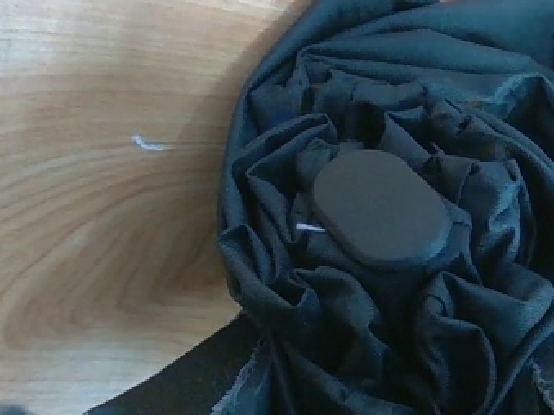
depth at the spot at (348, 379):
10.3 centimeters
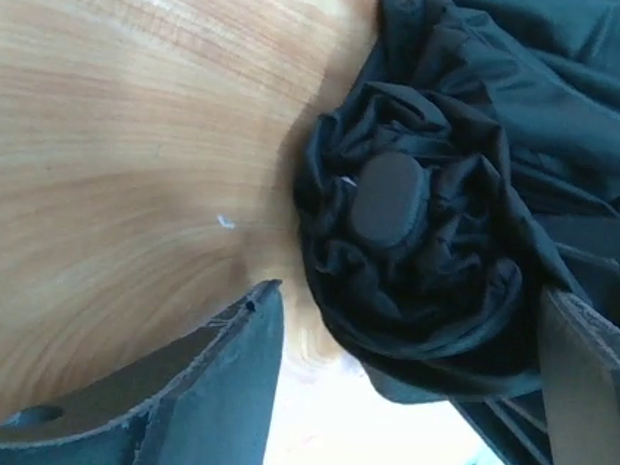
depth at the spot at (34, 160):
9.6 centimeters
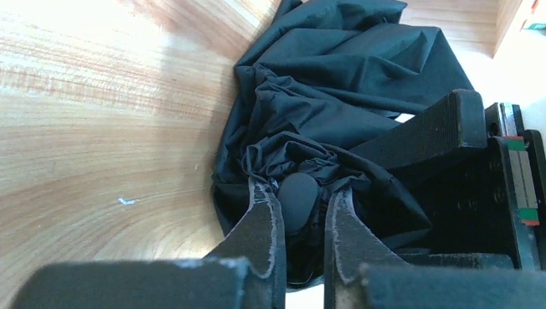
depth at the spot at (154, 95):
12.4 centimeters
